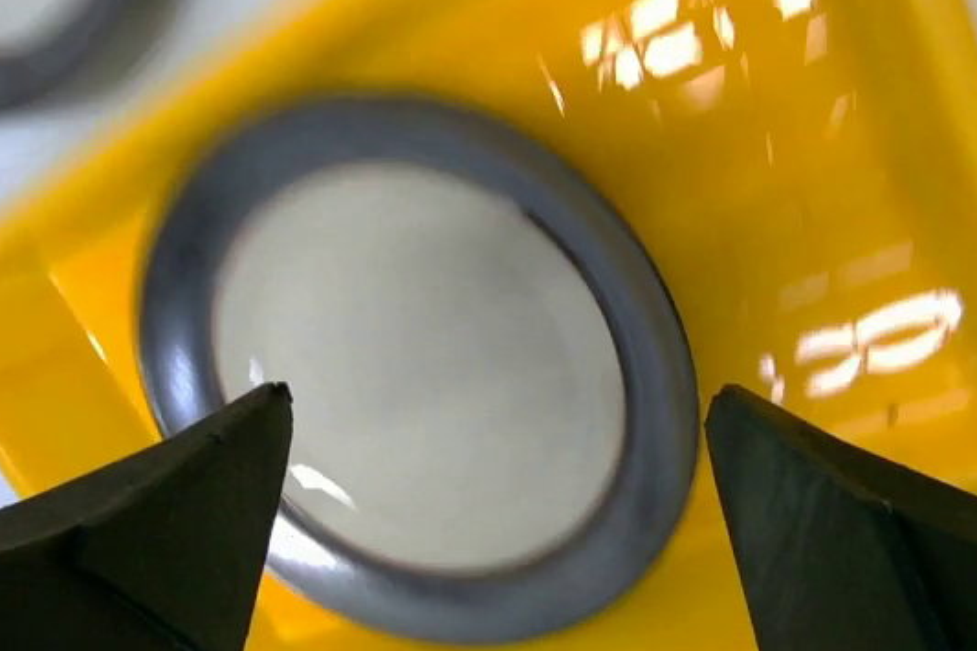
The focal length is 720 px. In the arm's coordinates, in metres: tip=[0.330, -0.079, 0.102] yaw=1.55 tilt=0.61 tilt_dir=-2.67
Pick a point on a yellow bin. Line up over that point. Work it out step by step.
Yellow bin: pixel (728, 28)
Where the gripper would land: (580, 286)
Error right in the picture ≈ 0.035 m
Error up in the picture ≈ 0.075 m
Picture right, in the arm's axes = (cos(yaw), sin(yaw)) = (cos(1.55), sin(1.55)) = (0.021, 1.000)
Picture up, in the arm's axes = (-sin(yaw), cos(yaw)) = (-1.000, 0.021)
Move = error right × picture right + error up × picture up = 0.035 × (0.021, 1.000) + 0.075 × (-1.000, 0.021) = (-0.074, 0.037) m
Target = tip + move = (0.330, -0.079) + (-0.074, 0.037) = (0.256, -0.042) m
Length of the move = √((-0.074)² + 0.037²) = 0.083 m
Lined up to begin with (within 0.02 m)? 0.083 ≥ 0.02, so no
